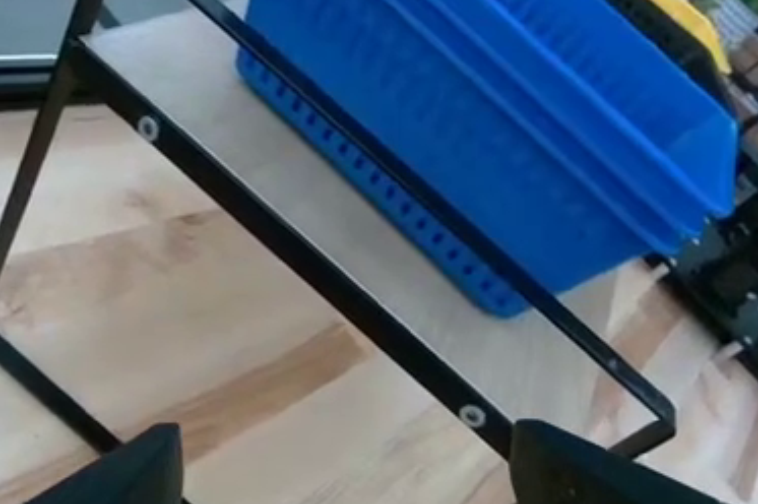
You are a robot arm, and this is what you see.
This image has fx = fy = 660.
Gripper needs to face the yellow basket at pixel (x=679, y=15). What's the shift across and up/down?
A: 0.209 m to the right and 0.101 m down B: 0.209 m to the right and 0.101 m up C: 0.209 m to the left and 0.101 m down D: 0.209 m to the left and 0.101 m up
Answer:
B
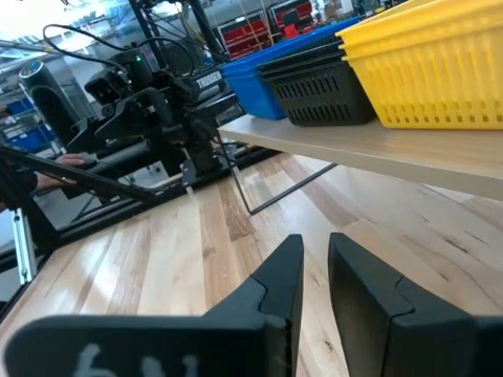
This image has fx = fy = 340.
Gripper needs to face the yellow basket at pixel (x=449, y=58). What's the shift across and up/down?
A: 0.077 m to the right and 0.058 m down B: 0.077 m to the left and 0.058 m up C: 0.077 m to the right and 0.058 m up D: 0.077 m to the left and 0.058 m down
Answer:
C
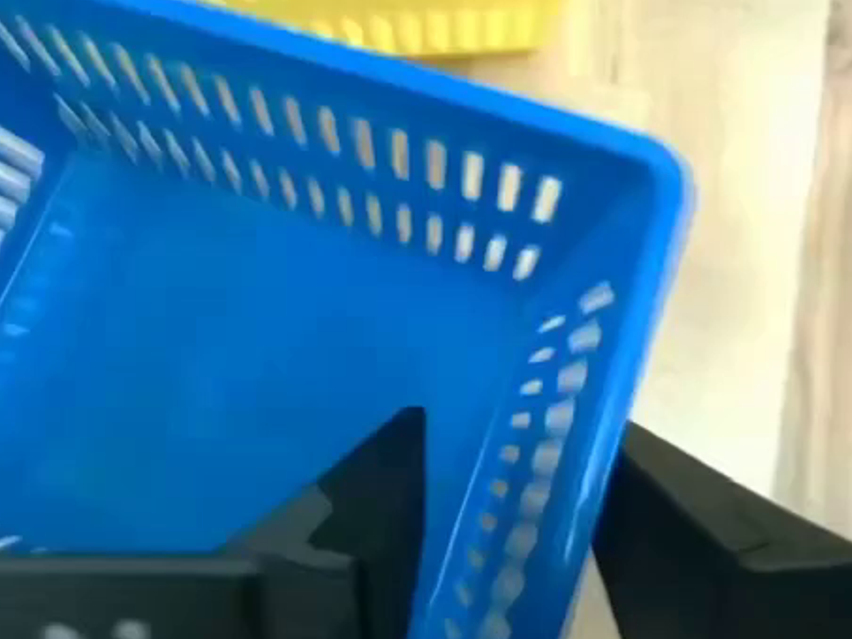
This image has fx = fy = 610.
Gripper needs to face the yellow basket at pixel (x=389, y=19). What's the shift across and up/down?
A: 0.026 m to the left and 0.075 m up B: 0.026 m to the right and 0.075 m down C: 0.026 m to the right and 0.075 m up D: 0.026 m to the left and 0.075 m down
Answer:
A
